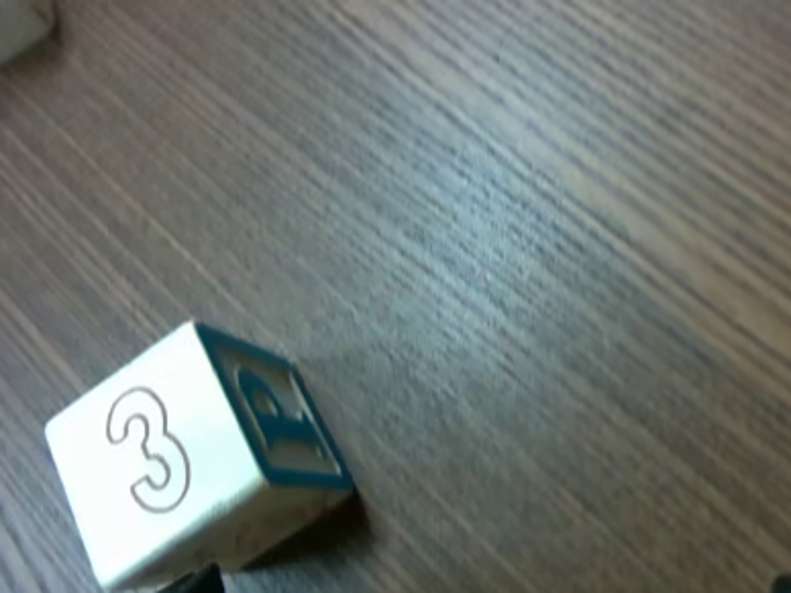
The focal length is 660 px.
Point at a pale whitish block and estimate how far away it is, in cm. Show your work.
Pixel: (194, 447)
Opposite edges: (81, 531), (303, 386)
Apparent span = √((303 - 81)² + (531 - 386)²) = 265 px
Real span ≈ 4.1 cm
Distance from the camera = focal length × real span / apparent span = 660 × 4.1 / 265 = 10.2 cm
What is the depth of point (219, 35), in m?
0.15
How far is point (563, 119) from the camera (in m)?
0.12
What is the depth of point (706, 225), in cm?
11.4
